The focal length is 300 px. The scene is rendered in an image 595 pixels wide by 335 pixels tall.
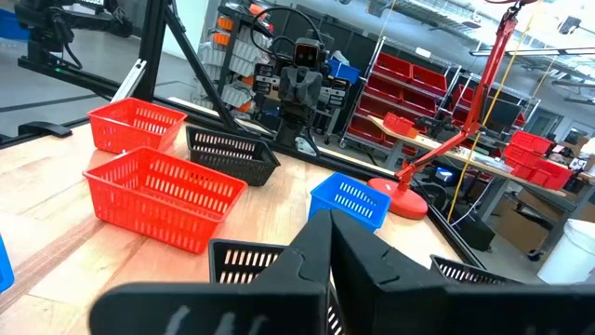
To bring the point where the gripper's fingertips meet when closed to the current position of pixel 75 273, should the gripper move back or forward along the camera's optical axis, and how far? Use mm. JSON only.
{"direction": "forward", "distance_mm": 151}

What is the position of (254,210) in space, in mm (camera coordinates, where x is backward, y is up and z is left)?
(-461, -62, 68)

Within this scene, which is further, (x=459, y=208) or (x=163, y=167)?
(x=459, y=208)

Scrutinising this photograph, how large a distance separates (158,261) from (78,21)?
751mm

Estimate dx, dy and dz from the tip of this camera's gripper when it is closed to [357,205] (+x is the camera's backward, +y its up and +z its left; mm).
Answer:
(-459, -47, -100)

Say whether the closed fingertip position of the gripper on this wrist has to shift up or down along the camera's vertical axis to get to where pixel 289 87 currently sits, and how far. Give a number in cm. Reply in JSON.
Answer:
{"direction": "up", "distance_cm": 16.7}

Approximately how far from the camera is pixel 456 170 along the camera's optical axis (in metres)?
3.524

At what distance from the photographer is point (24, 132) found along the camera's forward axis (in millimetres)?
458

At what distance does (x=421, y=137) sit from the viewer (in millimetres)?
2880

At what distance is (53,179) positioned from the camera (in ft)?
1.201

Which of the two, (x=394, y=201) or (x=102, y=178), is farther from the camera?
(x=394, y=201)

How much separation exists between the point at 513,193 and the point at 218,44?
362.7cm

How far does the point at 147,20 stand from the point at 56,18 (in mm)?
209

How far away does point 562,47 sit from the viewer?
135.25 inches

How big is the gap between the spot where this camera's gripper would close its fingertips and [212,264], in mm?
177

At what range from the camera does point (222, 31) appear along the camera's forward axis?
2749 millimetres

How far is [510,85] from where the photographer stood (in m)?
4.214

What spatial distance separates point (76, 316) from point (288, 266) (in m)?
0.252

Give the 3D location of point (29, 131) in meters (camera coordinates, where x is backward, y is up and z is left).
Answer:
(-0.457, 0.060, 0.415)

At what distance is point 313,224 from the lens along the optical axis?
9.0cm

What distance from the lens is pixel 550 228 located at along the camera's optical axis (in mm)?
3119

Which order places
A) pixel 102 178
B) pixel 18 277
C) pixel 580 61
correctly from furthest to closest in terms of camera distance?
1. pixel 580 61
2. pixel 102 178
3. pixel 18 277

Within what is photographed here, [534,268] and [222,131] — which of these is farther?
[534,268]

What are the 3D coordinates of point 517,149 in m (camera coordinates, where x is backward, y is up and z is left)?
(-2.647, 0.187, -1.945)

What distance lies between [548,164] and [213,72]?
3.141 metres

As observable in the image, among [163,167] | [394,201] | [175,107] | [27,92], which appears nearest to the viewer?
[163,167]

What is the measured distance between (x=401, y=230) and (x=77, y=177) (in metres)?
0.530
